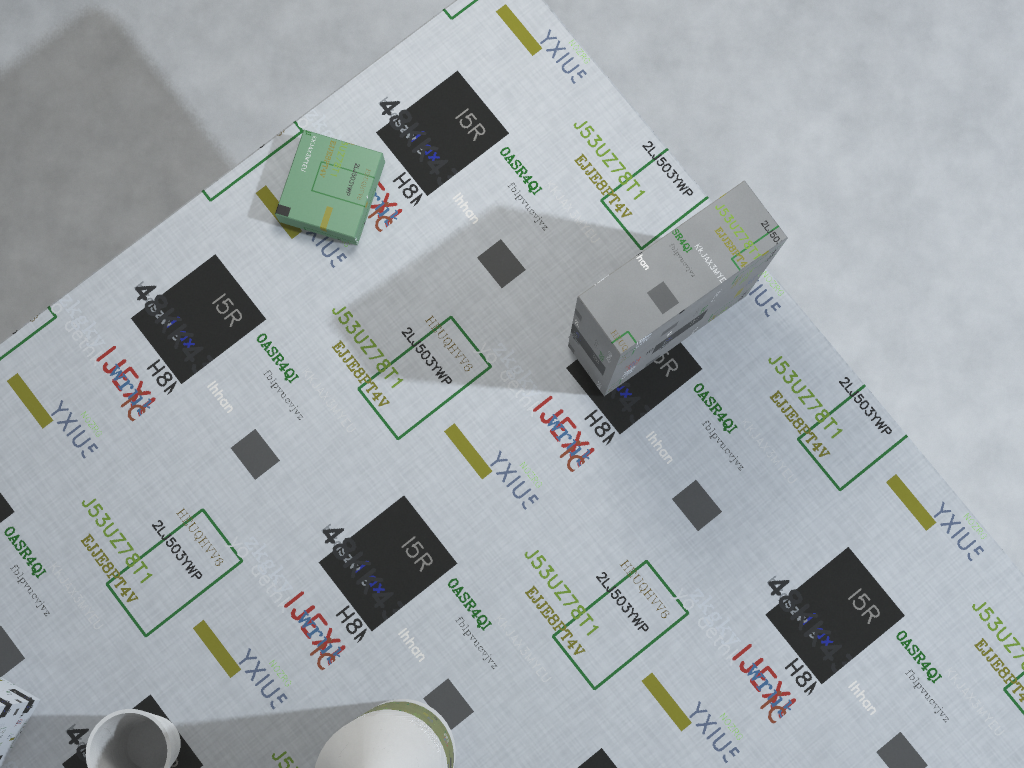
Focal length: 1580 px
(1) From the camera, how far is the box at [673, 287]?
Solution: It's roughly 1.14 meters from the lens.
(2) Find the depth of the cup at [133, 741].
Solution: That's 1.29 meters.
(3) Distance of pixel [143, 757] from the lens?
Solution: Looks like 1.29 meters.
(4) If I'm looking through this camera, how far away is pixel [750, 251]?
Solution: Close to 1.14 meters.
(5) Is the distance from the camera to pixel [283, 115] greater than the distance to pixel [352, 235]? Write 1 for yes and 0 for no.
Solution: 1
